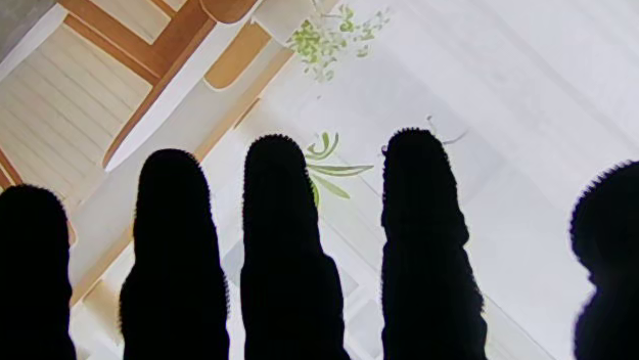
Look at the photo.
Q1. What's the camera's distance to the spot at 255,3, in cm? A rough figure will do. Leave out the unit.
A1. 43

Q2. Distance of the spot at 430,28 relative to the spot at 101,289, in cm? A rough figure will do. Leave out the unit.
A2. 35

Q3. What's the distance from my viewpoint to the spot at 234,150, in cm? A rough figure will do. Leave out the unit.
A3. 46

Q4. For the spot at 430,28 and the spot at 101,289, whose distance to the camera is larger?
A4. spot at 101,289

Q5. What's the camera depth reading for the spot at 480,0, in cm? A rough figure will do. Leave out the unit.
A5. 42

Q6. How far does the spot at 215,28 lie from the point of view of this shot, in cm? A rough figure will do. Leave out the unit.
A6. 44

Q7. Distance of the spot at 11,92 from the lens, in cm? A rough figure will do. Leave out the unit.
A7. 46

